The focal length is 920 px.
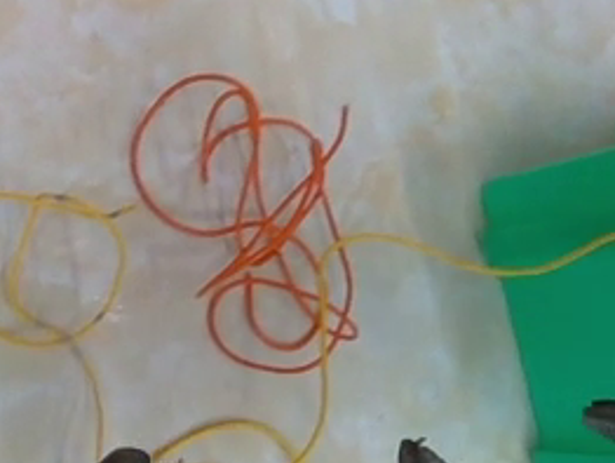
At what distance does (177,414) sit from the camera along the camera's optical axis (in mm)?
283

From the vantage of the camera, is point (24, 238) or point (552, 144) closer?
point (24, 238)

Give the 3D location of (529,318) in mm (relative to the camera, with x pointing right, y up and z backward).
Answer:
(87, -34, -363)

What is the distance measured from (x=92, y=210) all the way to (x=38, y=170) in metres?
0.020

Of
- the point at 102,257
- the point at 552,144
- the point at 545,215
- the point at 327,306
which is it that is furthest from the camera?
the point at 552,144

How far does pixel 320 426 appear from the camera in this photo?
31.2 cm

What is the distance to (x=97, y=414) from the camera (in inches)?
10.53

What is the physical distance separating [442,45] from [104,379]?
0.193 m

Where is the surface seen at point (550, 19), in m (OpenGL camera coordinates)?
(0.104, 0.090, -0.414)

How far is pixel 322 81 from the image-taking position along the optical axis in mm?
337

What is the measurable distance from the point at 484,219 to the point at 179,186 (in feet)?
0.443

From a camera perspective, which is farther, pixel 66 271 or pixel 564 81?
pixel 564 81

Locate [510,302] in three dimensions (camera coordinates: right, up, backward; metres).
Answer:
(0.081, -0.028, -0.370)

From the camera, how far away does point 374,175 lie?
34.4cm

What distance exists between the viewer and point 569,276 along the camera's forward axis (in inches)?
13.40

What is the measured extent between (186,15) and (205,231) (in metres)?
0.071

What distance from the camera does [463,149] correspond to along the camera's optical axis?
372 mm

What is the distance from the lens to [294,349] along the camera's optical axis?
311 mm

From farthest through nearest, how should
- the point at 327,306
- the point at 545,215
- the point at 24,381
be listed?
the point at 545,215 > the point at 327,306 > the point at 24,381

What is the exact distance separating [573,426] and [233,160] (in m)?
0.166

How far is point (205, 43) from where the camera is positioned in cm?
31.2

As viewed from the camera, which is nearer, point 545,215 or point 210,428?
point 210,428
